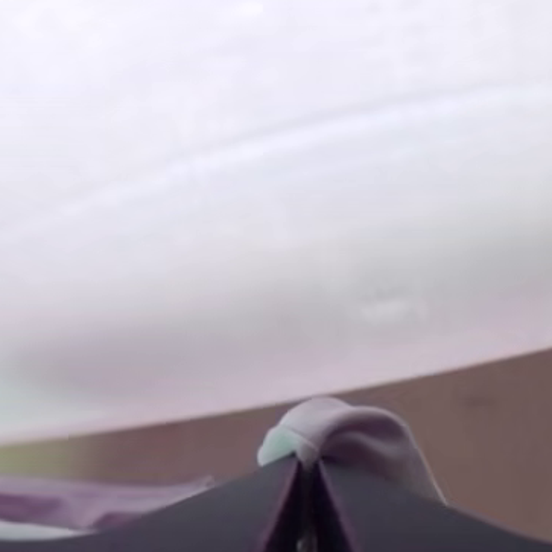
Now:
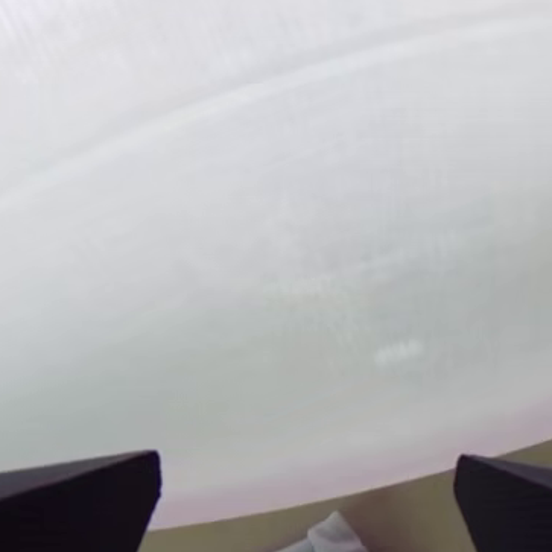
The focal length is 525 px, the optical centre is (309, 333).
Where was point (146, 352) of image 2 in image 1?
[352, 265]
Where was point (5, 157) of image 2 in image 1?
[312, 138]
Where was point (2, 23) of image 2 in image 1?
[337, 63]
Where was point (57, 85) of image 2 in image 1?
[360, 106]
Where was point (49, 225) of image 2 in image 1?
[324, 182]
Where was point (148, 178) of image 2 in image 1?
[394, 165]
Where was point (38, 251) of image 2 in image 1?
[310, 196]
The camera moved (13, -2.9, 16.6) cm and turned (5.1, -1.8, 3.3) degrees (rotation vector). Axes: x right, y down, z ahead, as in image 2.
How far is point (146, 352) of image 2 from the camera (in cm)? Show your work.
In image 1: (352, 265)
Lens distortion: small
Without the rotation = (352, 265) rotated by (-5.1, 1.8, -3.3) degrees = (366, 309)
Shift in x = 366 - 146 = 220 px
Pixels from centre = 366 - 309 = 57 px
Depth = (focal length * move right - pixels from centre * move ahead) / shift = (525 * 13 - 57 * 16.6) / 220 = (6825 - 946.2) / 220 = 5878.8 / 220 = 26.7 cm
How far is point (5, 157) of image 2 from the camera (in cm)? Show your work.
In image 1: (312, 138)
Lens distortion: too large to triangulate
Depth by eye: about 17.8 cm
